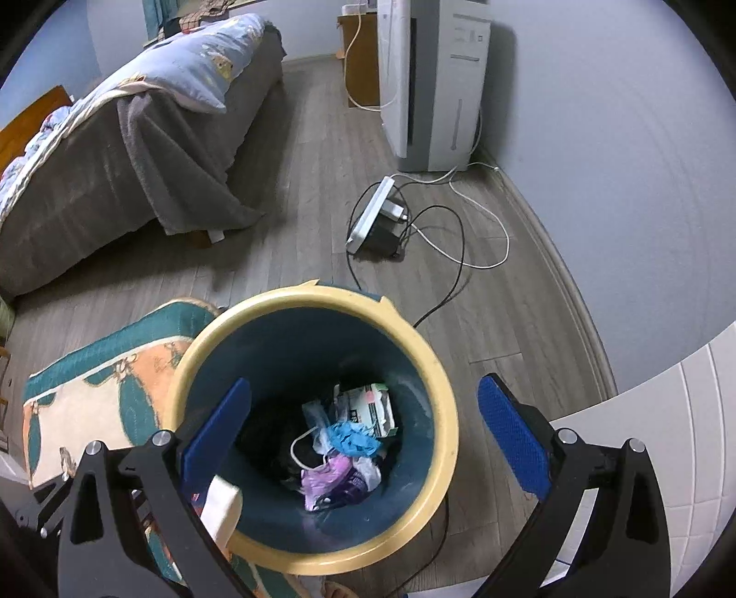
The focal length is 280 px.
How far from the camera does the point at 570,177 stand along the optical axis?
0.426 meters

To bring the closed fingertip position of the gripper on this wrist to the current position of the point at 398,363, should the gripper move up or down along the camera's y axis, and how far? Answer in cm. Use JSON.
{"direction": "down", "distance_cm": 2.5}

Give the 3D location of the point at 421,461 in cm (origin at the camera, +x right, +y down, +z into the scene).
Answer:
(5.1, 14.3, 22.0)

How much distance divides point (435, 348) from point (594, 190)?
1.456 feet

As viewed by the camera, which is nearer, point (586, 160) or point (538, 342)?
point (586, 160)

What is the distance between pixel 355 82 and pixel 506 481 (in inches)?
59.04

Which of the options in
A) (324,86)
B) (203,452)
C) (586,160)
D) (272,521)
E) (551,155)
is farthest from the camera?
(324,86)

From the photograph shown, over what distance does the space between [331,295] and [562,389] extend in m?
0.493

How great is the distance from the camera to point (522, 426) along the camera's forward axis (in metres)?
0.071

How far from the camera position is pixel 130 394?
233 mm

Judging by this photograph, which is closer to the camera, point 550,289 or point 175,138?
point 175,138

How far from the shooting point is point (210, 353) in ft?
0.801

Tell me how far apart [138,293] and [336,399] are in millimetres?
650

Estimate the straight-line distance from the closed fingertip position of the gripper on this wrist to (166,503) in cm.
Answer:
10.1

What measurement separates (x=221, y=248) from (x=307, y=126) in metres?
0.728

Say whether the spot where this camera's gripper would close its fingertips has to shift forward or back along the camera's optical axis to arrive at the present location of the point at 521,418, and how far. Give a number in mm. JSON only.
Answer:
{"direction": "back", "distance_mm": 55}

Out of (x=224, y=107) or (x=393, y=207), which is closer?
(x=224, y=107)

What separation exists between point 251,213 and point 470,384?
66.7 centimetres

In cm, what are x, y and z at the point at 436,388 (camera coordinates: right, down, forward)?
(5.7, 7.0, 21.2)

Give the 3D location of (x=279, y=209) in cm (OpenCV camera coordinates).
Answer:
(-23.3, -25.1, 73.1)

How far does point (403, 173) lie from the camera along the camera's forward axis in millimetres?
799

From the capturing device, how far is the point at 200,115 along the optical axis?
0.482 m

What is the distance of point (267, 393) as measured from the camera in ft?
1.149

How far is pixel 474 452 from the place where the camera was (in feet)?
1.321

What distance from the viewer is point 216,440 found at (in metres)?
0.074

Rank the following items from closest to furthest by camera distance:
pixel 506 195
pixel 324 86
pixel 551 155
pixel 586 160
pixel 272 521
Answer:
pixel 272 521 → pixel 586 160 → pixel 551 155 → pixel 506 195 → pixel 324 86

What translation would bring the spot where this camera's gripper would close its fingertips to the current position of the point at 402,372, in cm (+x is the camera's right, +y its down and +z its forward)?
(3.8, 3.6, 14.9)
